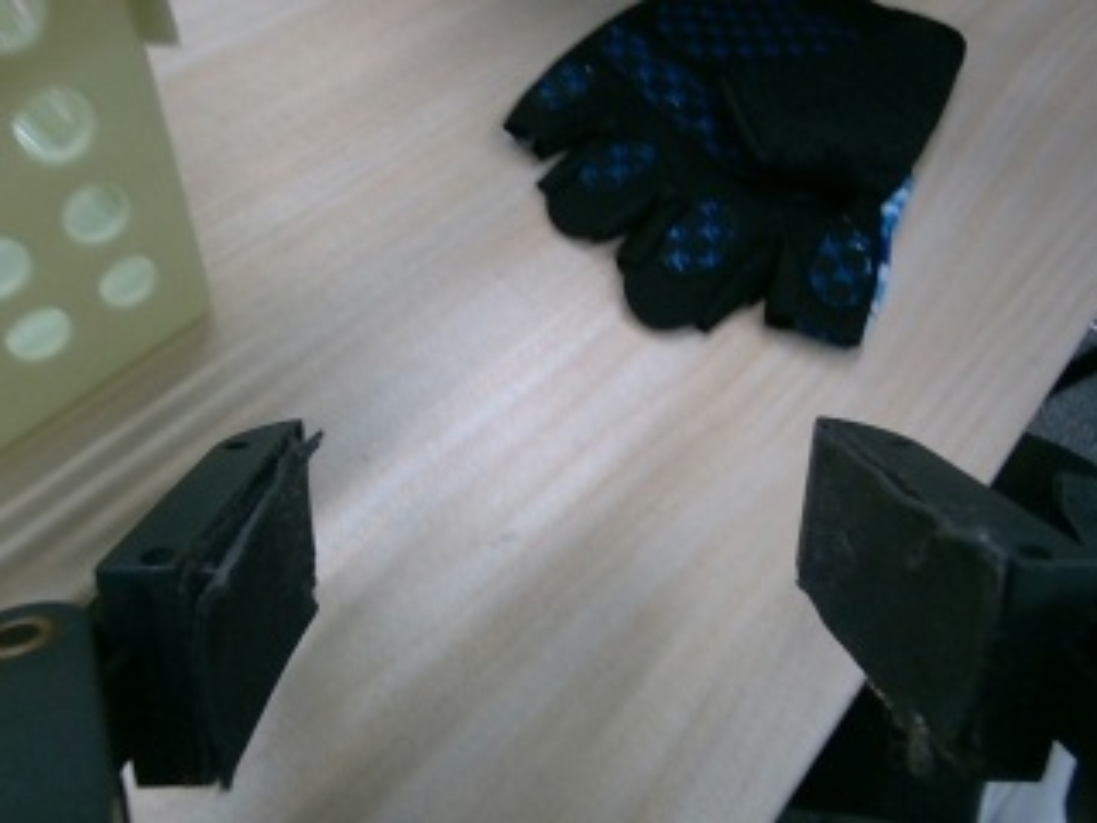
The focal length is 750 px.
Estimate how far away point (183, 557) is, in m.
0.06
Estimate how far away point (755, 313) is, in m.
0.16
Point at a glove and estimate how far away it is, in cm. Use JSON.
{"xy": [694, 176], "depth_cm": 16.3}
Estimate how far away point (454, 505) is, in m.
0.13
